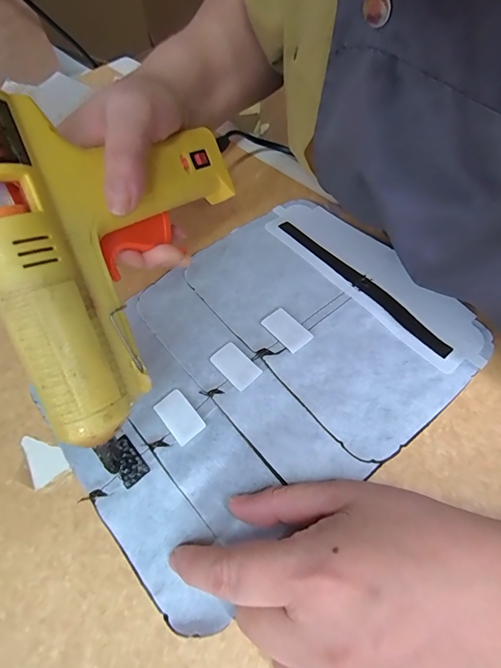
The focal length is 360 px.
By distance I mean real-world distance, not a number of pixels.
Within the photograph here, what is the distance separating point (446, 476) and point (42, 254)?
9.08 inches

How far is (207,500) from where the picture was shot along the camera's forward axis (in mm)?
197

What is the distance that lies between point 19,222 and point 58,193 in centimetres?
2.7

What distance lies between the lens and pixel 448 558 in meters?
0.130

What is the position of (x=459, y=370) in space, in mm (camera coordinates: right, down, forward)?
(130, 23, 221)

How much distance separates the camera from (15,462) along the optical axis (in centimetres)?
22.0

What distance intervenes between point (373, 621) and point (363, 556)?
1.9cm

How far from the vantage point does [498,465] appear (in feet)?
0.633

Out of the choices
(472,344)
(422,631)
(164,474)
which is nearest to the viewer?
(422,631)

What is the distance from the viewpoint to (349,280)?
0.852ft

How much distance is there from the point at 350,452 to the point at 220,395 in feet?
0.272

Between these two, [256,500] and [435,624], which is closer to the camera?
[435,624]

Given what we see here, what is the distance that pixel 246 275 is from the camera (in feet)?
0.887

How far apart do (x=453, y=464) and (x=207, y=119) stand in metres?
0.289

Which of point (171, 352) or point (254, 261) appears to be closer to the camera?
point (171, 352)

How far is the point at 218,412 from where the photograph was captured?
21.8cm

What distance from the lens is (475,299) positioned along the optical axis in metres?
0.189

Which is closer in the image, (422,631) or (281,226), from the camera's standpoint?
(422,631)

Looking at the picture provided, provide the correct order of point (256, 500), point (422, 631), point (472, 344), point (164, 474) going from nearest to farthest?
1. point (422, 631)
2. point (256, 500)
3. point (164, 474)
4. point (472, 344)

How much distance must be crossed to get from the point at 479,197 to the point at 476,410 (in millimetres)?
119

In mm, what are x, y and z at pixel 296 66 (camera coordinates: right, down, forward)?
(29, -169, 232)

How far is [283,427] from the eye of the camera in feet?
0.697

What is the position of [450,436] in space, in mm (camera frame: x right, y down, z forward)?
(115, 59, 204)
